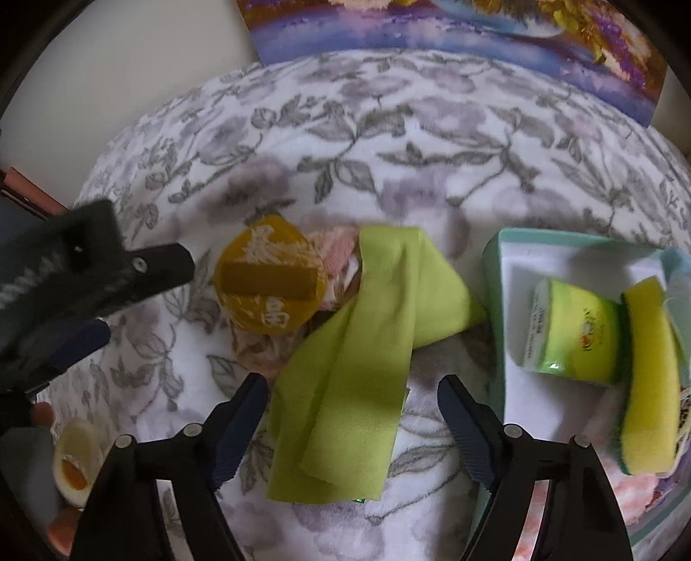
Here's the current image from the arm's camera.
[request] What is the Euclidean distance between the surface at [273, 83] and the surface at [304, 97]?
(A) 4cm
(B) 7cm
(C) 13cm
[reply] B
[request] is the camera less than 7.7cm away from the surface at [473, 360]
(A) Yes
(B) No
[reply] B
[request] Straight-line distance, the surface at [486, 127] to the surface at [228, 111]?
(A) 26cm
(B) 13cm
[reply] A
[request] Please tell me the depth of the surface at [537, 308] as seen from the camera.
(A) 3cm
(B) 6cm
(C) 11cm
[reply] C
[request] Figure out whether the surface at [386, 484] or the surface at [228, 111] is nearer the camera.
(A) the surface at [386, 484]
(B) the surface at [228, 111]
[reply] A
